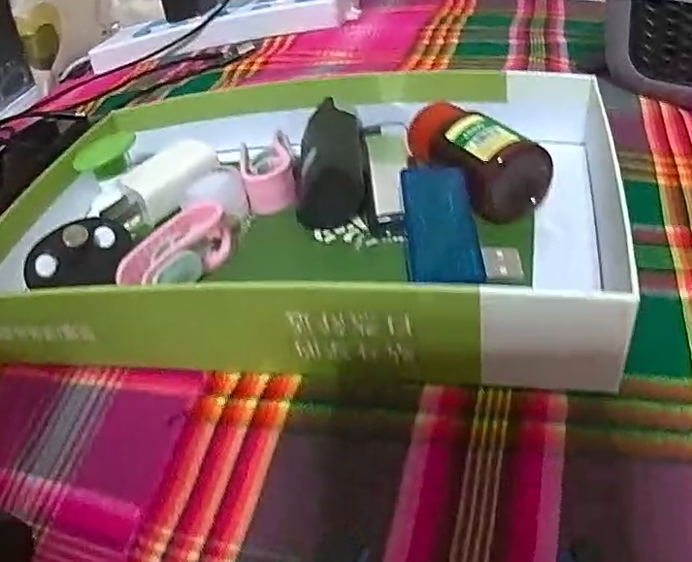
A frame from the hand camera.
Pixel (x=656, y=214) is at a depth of 21 cm.
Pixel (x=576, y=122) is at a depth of 24 cm.
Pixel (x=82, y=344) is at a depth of 19 cm.
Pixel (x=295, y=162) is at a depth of 25 cm.
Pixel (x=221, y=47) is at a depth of 49 cm.
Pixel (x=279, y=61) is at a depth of 41 cm.
